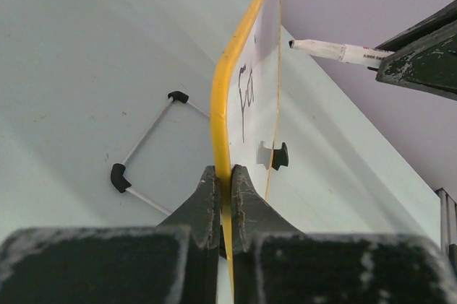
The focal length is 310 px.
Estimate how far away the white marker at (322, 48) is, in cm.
17.1
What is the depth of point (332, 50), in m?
0.169
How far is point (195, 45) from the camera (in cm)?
48.6
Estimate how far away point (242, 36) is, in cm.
13.4
